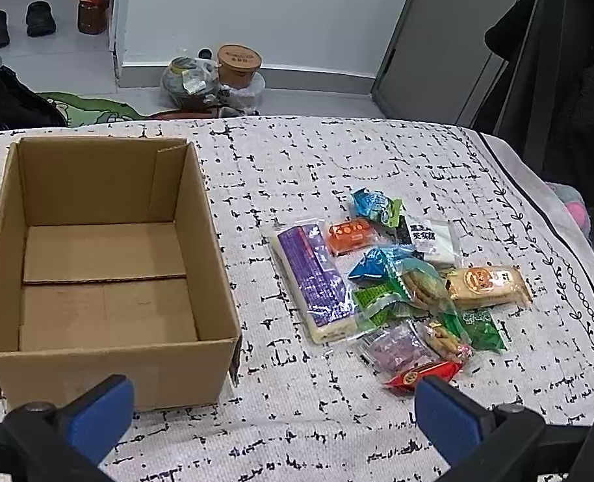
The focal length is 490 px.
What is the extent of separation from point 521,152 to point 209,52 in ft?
3.543

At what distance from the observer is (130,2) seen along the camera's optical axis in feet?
4.066

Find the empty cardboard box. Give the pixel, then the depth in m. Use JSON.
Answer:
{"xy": [106, 260], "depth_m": 0.399}

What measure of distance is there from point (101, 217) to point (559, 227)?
557 millimetres

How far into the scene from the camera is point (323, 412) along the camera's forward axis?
1.165 feet

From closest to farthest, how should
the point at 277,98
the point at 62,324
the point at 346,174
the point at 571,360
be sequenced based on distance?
the point at 62,324, the point at 571,360, the point at 346,174, the point at 277,98

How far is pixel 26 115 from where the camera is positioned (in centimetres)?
101.1

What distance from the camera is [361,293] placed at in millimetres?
437

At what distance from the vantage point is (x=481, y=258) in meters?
0.509

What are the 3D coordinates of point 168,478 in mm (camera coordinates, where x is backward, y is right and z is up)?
(-274, -81, -151)

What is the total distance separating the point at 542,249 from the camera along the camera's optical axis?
554 mm

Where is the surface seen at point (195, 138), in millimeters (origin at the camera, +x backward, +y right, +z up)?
(-544, -116, 120)

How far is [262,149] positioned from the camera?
1.835 feet

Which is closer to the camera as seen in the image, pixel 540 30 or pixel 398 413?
pixel 398 413

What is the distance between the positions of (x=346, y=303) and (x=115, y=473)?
0.229 metres

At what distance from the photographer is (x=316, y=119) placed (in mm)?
632

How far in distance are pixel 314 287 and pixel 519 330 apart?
0.224m

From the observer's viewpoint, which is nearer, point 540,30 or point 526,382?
point 526,382
